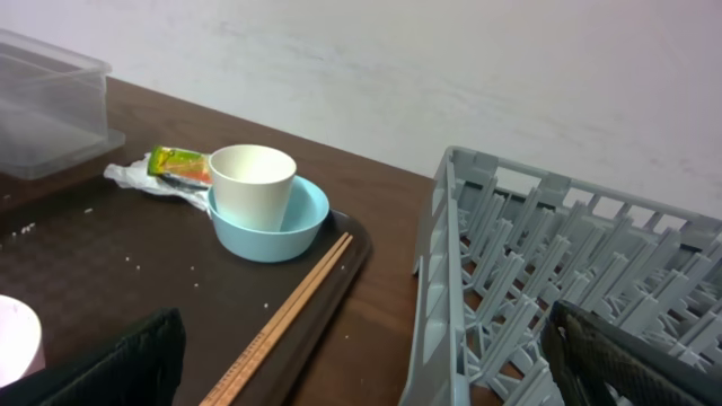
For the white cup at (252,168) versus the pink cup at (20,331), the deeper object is the white cup.
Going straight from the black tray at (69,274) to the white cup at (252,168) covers 7 inches.
